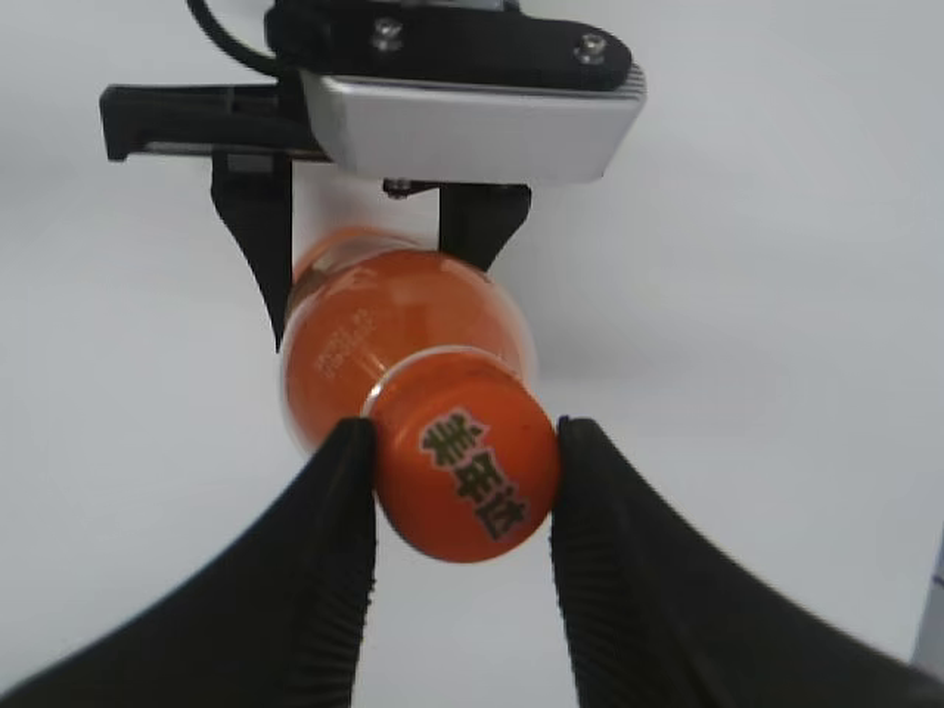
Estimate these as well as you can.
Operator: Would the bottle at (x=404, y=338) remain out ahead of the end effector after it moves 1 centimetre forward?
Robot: yes
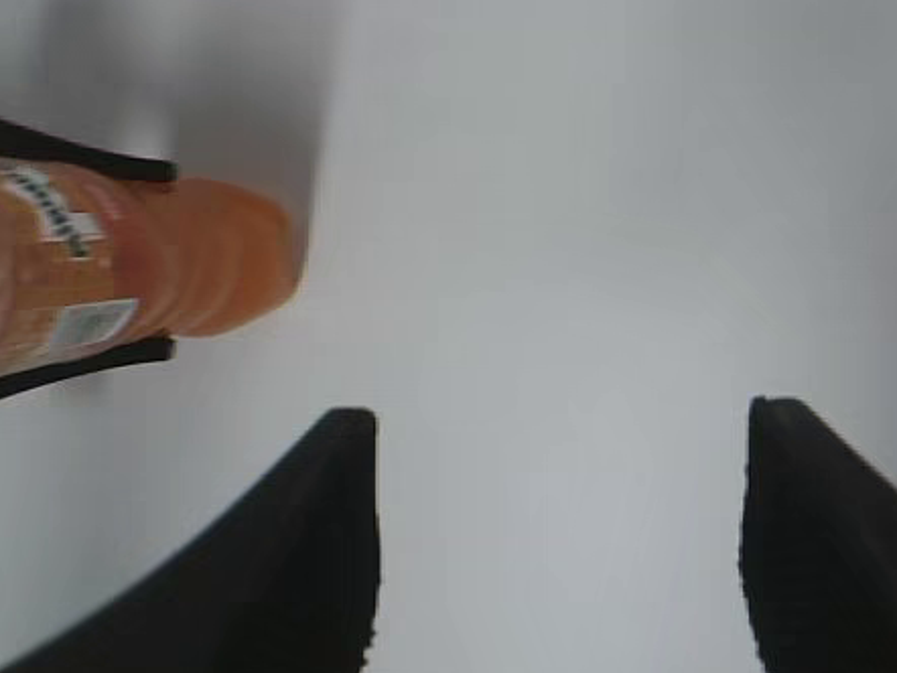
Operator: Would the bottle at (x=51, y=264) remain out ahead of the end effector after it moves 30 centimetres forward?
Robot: no
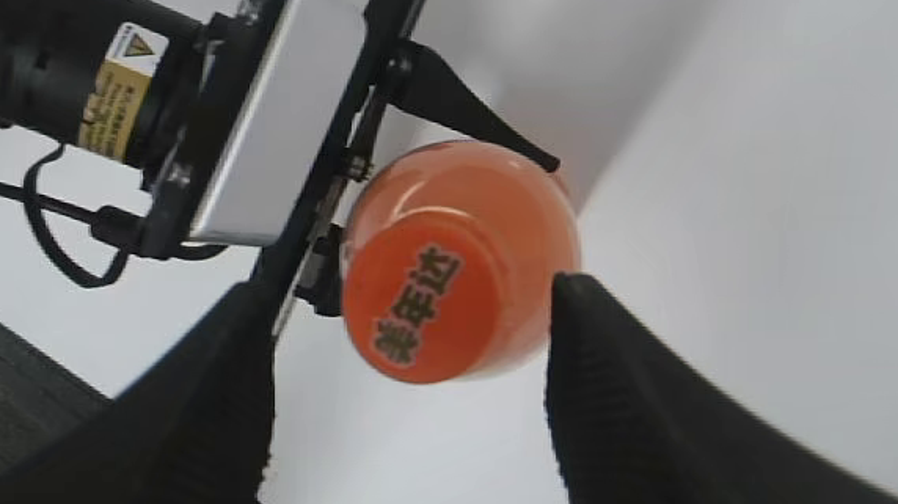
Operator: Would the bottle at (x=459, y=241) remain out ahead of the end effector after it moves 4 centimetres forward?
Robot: no
